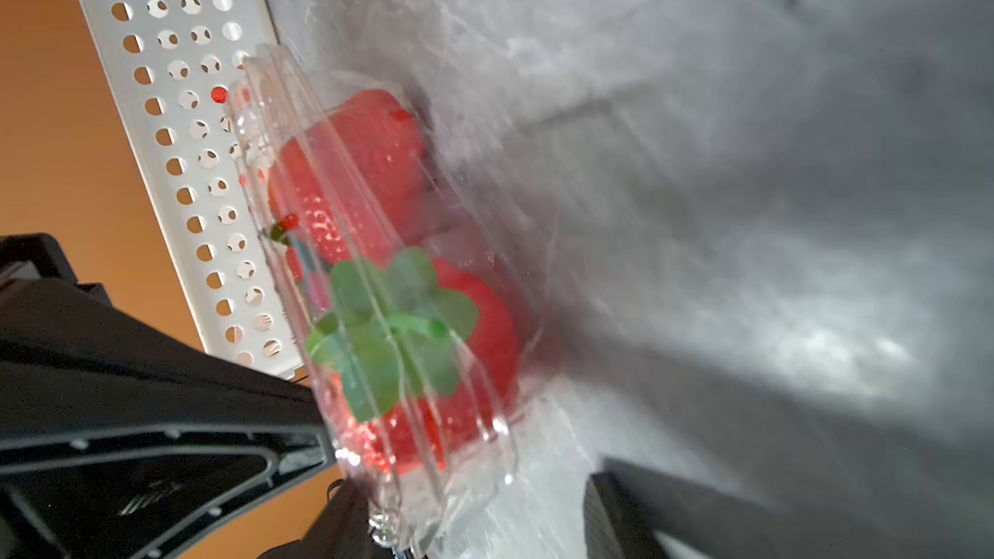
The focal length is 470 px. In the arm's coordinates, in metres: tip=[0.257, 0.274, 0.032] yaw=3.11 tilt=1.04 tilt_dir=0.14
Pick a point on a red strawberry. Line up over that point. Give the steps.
Red strawberry: pixel (495, 345)
Where the gripper would land: (568, 447)
Offset right in the image: about -0.011 m
Offset up in the image: about 0.028 m
Image right, in the arm's axes = (cos(yaw), sin(yaw)) = (cos(3.11), sin(3.11)) = (-1.000, 0.032)
Image up, in the arm's axes = (-sin(yaw), cos(yaw)) = (-0.032, -1.000)
Move = offset right * image right + offset up * image up = -0.011 * (-1.000, 0.032) + 0.028 * (-0.032, -1.000) = (0.010, -0.028) m
New position = tip + move = (0.257, 0.274) + (0.010, -0.028) = (0.267, 0.246) m
Length of the move = sqrt(0.010^2 + (-0.028)^2) = 0.030 m
Lined up already (within 0.02 m)? 0.030 >= 0.02, so no
